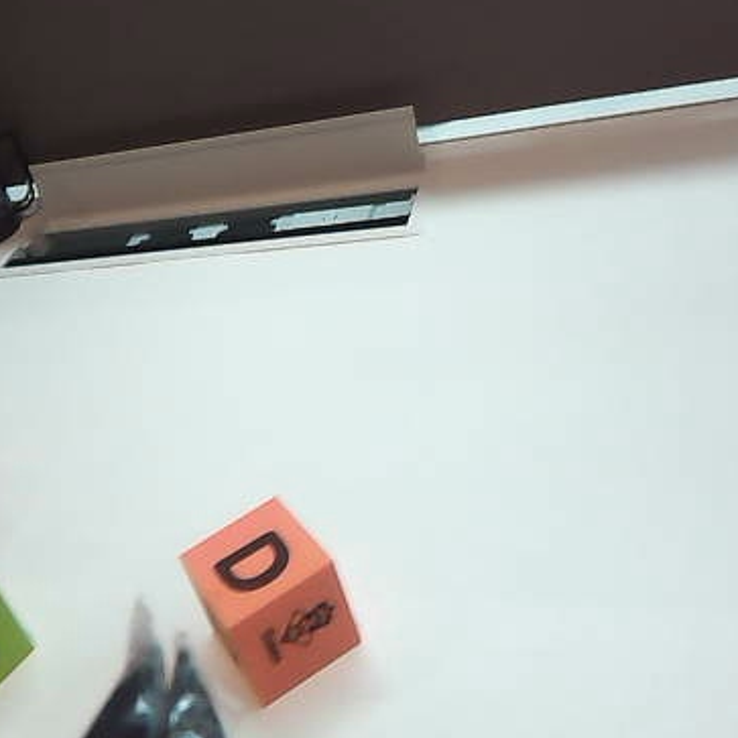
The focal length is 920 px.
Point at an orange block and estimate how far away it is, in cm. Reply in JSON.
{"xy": [271, 598], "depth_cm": 36.5}
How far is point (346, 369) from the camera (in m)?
0.563
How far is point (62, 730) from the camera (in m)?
0.403
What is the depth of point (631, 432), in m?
0.455
